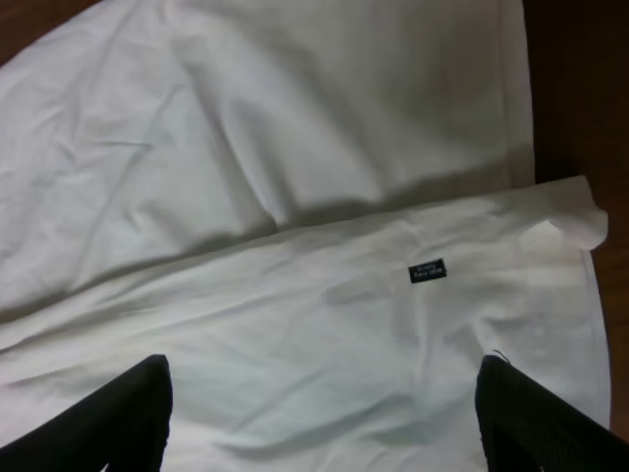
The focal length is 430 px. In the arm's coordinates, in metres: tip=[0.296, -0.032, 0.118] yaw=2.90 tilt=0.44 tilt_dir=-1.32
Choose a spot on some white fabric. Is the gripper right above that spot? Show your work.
White fabric: at (324, 353)
Going straight down, the gripper lands at: (377, 291)
Error right in the picture ~ -0.028 m
Error up in the picture ~ -0.035 m
Picture right, in the arm's axes = (cos(yaw), sin(yaw)) = (cos(2.90), sin(2.90)) = (-0.971, 0.239)
Picture up, in the arm's axes = (-sin(yaw), cos(yaw)) = (-0.239, -0.971)
Move = error right * picture right + error up * picture up = -0.028 * (-0.971, 0.239) + (-0.035) * (-0.239, -0.971) = (0.036, 0.027) m
Goal = tip + move = (0.296, -0.032) + (0.036, 0.027) = (0.332, -0.005) m
Distance to move = sqrt(0.036**2 + 0.027**2) = 0.045 m
Lined up (within 0.02 m)? 0.045 >= 0.02, so no
